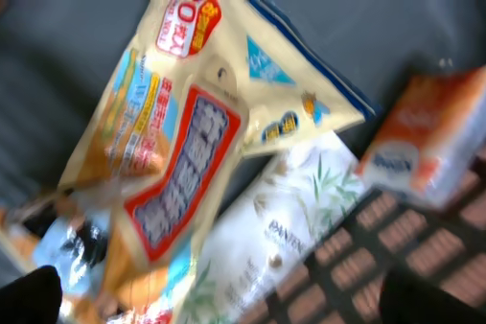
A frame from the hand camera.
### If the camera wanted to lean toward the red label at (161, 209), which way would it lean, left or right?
left

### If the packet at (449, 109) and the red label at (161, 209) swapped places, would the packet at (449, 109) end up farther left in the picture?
yes

